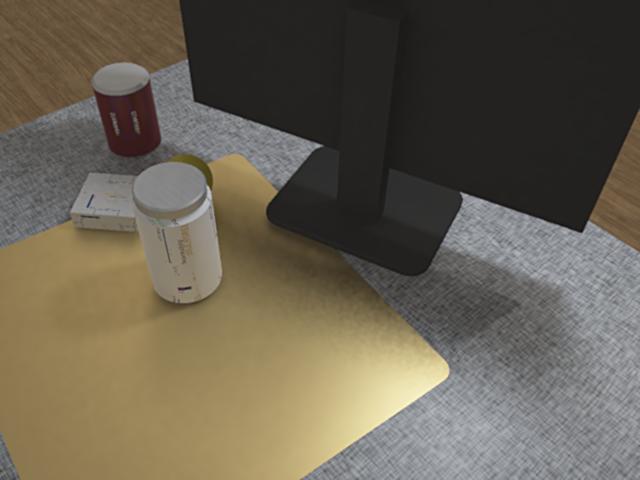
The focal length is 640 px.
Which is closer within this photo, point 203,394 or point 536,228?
point 203,394

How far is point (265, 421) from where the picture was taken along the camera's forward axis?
2.051 ft

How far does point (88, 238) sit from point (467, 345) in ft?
1.533

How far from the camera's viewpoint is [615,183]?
2008 mm

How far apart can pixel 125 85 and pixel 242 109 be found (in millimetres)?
154

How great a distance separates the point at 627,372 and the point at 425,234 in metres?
0.268

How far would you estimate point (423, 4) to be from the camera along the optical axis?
2.002 feet

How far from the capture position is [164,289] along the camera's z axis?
2.308 ft

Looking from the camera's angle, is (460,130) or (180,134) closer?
(460,130)

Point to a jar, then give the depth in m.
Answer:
(177, 231), 0.633 m

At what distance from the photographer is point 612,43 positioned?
1.813 ft

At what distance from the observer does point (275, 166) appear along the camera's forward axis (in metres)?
0.889

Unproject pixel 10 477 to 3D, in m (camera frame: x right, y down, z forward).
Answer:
(-0.281, 0.215, 0.583)

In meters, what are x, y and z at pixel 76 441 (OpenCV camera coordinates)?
(-0.230, 0.190, 0.607)

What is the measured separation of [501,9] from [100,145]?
585mm

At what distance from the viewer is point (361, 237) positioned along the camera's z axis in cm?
78.4

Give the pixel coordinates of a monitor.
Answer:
(424, 108)

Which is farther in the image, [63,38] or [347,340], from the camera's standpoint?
[63,38]

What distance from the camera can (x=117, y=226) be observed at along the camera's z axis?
791 mm
